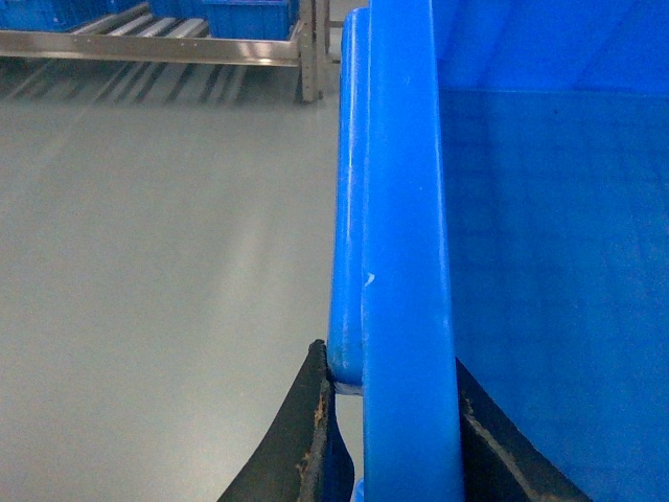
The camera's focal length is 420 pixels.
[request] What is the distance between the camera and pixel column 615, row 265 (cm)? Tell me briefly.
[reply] Close to 24.1 cm.
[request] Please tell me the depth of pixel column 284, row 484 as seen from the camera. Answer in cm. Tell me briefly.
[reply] Maybe 6.2 cm.
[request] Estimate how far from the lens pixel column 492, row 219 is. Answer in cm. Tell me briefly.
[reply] About 25.3 cm.
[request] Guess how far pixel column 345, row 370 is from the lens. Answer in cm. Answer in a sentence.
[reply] It's roughly 7.5 cm from the lens.
